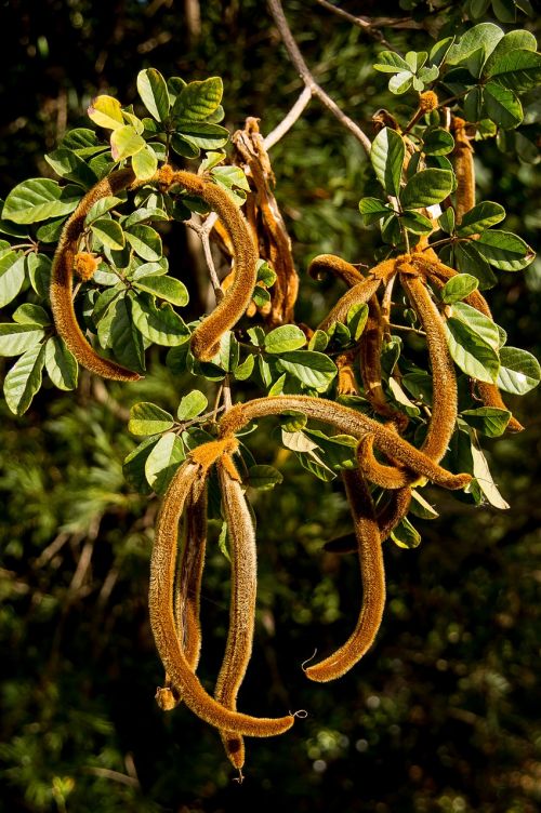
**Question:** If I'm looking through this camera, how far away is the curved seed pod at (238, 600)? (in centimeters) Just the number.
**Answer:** 68.6

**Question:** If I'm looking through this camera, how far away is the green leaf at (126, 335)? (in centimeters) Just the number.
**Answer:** 76.3

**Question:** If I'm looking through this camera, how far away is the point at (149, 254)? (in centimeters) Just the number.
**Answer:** 76.5

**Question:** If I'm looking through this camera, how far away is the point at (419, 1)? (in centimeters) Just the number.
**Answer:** 105.6

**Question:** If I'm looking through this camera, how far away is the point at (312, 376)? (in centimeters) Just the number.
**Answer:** 76.2

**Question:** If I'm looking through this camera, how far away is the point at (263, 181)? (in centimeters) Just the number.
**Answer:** 88.0

